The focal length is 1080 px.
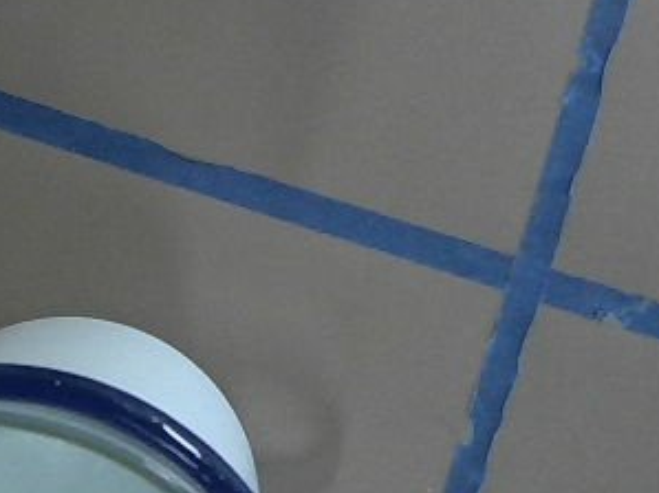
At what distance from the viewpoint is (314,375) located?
0.283 m

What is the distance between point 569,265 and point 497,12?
68 millimetres

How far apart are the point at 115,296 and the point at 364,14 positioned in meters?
0.097

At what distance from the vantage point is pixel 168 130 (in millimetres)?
275

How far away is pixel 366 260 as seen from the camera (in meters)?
0.279

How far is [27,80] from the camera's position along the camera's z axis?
27.3 centimetres

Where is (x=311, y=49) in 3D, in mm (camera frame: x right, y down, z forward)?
(-4, -50, 271)

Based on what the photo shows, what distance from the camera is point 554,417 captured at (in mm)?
285

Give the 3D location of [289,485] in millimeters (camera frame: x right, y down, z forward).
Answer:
(-10, 62, 287)

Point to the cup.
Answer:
(106, 379)

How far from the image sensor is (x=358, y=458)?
28.6 centimetres

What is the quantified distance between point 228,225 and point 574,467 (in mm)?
109

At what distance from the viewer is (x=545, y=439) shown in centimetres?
28.6

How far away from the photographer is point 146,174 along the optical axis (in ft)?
0.908

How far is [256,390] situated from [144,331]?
33 millimetres
